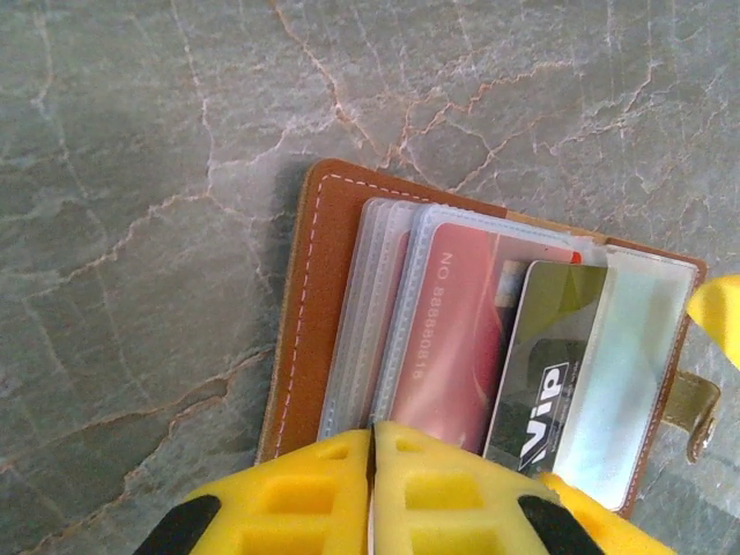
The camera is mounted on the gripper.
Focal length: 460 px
How far back from the lens is pixel (209,31)?
7.7 cm.

The card holder near (303,335) is how far from the camera?
9.1 cm.

Which is nearest the camera out of pixel (139,382) and pixel (488,522)?
Pixel (488,522).

Compute the depth of pixel (394,500) in camera coordinates.
6.3 cm.

Find the difference in distance from the camera, pixel (587,362) versus pixel (412,353).
4.1 cm.

depth from camera for pixel (117,430)
8.2 cm.

Measure the straight-line distance from pixel (394,500) to the card holder near (303,335).
3.8 cm.

